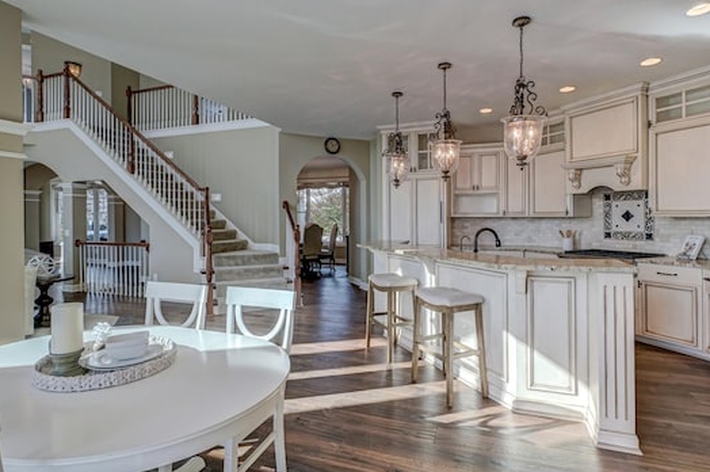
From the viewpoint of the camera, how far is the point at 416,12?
2.71m

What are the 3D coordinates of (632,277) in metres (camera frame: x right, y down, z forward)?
(1.58, 0.23, 2.34)

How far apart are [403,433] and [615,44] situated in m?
3.24

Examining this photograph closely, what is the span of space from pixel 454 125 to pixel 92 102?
5.91 meters

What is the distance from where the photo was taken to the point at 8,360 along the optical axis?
1737mm

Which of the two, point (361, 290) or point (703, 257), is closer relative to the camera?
point (703, 257)

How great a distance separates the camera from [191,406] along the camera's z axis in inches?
51.7

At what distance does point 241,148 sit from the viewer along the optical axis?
7203 mm

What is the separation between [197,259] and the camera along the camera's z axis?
5.98 meters

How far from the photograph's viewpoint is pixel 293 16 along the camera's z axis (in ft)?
9.14

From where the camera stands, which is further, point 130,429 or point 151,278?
point 151,278

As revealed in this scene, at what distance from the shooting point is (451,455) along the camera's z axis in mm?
2247

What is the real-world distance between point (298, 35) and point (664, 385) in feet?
12.5

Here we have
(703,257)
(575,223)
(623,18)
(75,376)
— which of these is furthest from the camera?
(575,223)

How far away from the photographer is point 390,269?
4.61 m

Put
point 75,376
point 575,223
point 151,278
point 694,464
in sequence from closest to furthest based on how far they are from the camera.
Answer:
point 75,376 → point 694,464 → point 575,223 → point 151,278

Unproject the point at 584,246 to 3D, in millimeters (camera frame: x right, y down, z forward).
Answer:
(2948, 129, 5278)

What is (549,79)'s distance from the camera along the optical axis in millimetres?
3991

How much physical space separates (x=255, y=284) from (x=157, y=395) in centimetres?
478

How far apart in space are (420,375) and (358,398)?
68 centimetres

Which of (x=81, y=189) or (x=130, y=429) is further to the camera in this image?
(x=81, y=189)

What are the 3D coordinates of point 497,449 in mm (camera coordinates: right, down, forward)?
(793, 1181, 2299)

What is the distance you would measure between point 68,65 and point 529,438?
8.16 m
